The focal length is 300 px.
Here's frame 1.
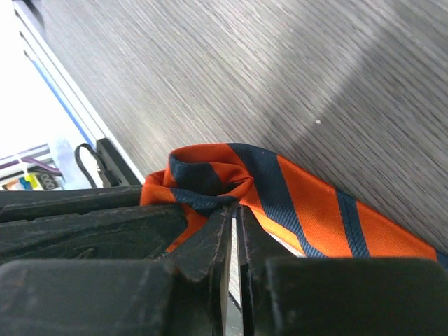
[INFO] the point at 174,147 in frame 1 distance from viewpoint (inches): 8.7
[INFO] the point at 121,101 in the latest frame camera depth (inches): 10.2
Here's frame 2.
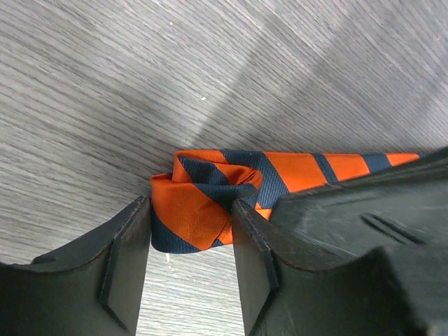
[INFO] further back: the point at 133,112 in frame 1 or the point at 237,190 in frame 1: point at 133,112 in frame 1
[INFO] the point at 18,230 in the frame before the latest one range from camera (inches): 3.7
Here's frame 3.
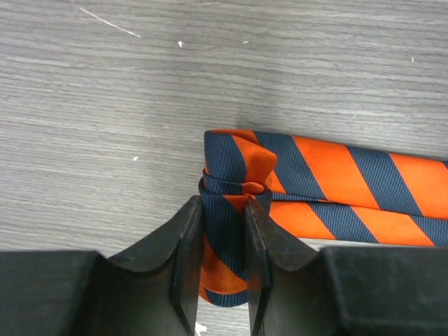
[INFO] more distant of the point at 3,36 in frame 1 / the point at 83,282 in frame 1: point at 3,36 in frame 1
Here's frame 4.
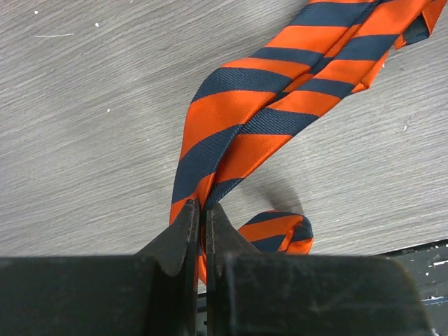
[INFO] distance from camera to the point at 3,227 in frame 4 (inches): 12.8
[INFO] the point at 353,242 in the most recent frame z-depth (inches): 11.8
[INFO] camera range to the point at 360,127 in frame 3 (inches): 6.9
